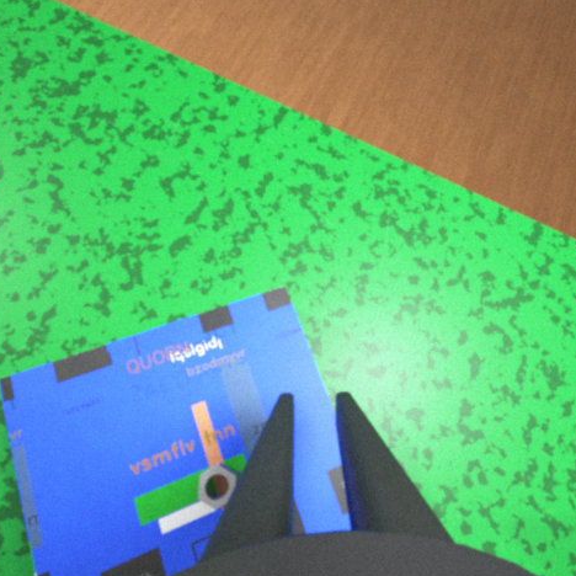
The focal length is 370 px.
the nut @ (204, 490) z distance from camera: 16.5 centimetres
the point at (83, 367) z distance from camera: 18.7 centimetres
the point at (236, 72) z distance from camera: 132.8 centimetres
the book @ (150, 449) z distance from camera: 17.7 centimetres
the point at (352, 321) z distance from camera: 23.0 centimetres
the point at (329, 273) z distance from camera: 23.9 centimetres
